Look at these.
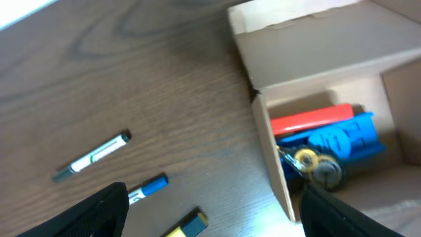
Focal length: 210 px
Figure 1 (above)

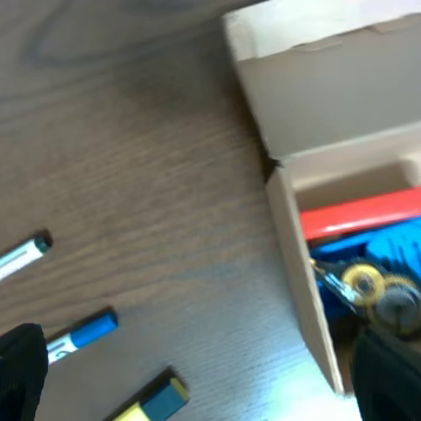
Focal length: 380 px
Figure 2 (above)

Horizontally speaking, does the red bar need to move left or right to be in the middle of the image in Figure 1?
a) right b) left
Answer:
b) left
